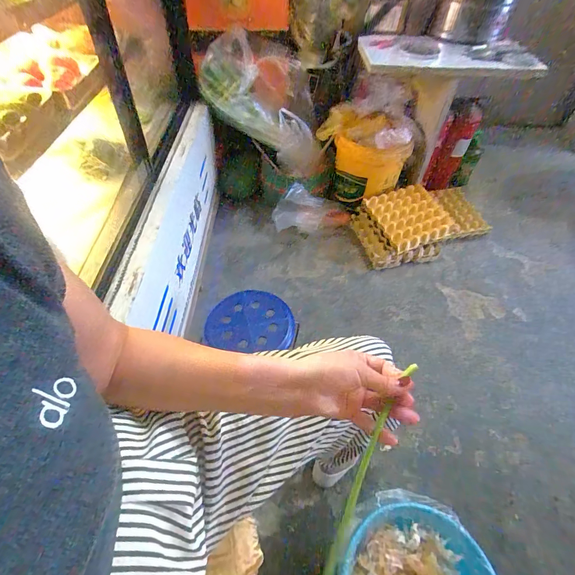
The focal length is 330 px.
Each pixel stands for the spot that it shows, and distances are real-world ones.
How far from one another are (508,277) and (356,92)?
3.058ft

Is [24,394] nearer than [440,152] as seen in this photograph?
Yes

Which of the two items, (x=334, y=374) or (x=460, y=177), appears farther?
(x=460, y=177)

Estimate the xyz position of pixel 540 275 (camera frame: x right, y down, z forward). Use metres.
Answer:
(1.006, -0.046, 1.321)

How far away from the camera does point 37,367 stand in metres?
0.187

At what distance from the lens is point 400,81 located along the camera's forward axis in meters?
1.120

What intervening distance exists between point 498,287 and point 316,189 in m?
0.841

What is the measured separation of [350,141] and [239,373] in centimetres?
127.2

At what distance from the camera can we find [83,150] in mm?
938

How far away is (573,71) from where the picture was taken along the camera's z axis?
124.8cm

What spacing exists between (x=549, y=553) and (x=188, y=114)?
182.8 cm

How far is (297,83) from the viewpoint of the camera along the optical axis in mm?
1302

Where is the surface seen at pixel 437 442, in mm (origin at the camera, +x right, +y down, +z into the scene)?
(423, 439, 938)

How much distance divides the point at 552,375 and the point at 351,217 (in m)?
0.885

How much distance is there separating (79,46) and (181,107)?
0.471m

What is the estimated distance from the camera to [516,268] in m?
1.342

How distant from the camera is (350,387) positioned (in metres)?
0.352

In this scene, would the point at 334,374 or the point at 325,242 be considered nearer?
the point at 334,374

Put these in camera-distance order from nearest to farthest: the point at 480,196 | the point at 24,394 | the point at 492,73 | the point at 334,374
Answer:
1. the point at 24,394
2. the point at 334,374
3. the point at 492,73
4. the point at 480,196

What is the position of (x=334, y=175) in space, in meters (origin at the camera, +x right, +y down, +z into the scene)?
(0.208, -0.491, 1.456)

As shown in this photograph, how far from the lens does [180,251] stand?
3.265 feet

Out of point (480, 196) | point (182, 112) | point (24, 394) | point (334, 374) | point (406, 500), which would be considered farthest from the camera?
point (480, 196)

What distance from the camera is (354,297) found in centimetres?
129.1
